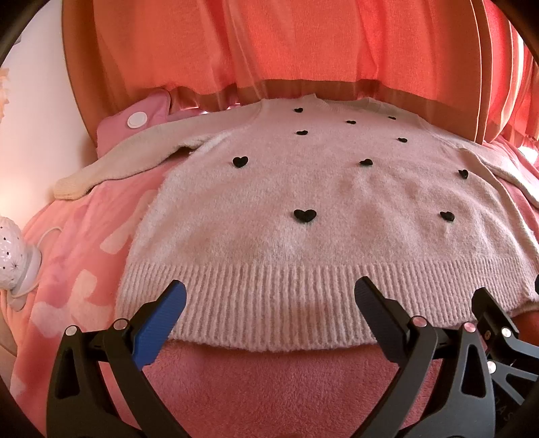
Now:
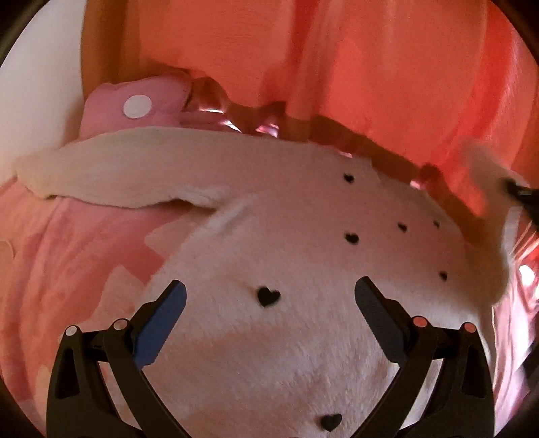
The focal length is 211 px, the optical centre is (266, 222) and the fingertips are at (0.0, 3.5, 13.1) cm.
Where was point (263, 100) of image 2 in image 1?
[220, 86]
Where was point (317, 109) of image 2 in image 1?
[257, 76]
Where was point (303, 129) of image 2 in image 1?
[253, 93]
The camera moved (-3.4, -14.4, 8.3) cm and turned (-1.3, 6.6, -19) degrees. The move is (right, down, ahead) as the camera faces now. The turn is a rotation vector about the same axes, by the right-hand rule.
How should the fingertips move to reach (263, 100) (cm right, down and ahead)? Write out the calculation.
Same point in image 1: (220, 86)
Lens distortion: too large to triangulate
Depth ≈ 28.5 cm
Right of the camera ≈ -0.4 cm
Down from the camera ≈ -18.5 cm
Offset = (right, down, depth) - fingertips = (-0.4, -18.5, 28.5) - (0.0, 3.5, 13.1) = (-0.4, -22.0, 15.4) cm
Between the fingers? no
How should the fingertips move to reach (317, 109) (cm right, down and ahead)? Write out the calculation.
Same point in image 1: (257, 76)
Lens distortion: too large to triangulate
Depth ≈ 28.0 cm
Right of the camera ≈ 7.8 cm
Down from the camera ≈ -17.1 cm
Offset = (right, down, depth) - fingertips = (7.8, -17.1, 28.0) - (0.0, 3.5, 13.1) = (7.8, -20.6, 14.9) cm
Between the fingers? no
